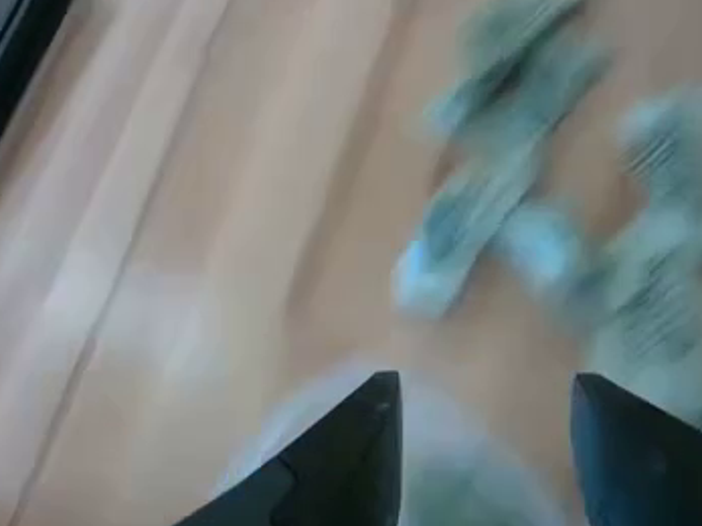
**Question:** Check whether the distance from the camera to the point at (571, 199) exceeds 30 centimeters. Write 1 for yes and 0 for no.
**Answer:** 0

**Question:** Ranking the point at (241, 7) and the point at (132, 405) by distance from the camera, which comes out farther?
**Answer:** The point at (241, 7)

**Question:** Does the point at (45, 456) or the point at (529, 51) sit farther from the camera?
**Answer:** The point at (45, 456)

**Question:** Distance, the point at (241, 7) to the point at (132, 405)?
**Answer:** About 19.4 centimeters

**Question:** please estimate depth for the point at (241, 94)
**Answer:** About 30.7 centimeters

**Question:** How far from the camera would you say the point at (510, 45) is?
**Answer:** About 23.0 centimeters

